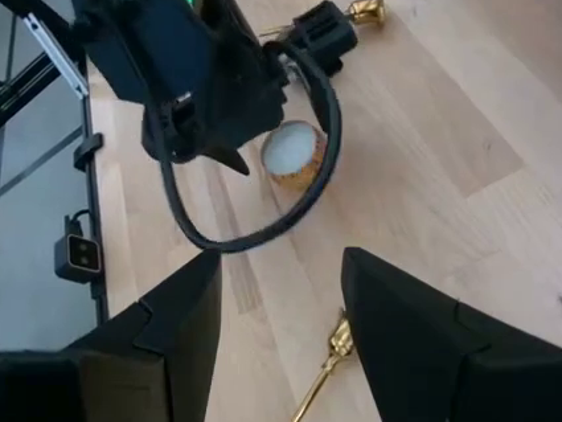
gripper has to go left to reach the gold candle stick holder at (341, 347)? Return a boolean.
false

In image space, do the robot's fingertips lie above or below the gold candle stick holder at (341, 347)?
above

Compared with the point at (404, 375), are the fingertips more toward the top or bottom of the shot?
top

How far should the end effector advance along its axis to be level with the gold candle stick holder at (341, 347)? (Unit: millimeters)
169

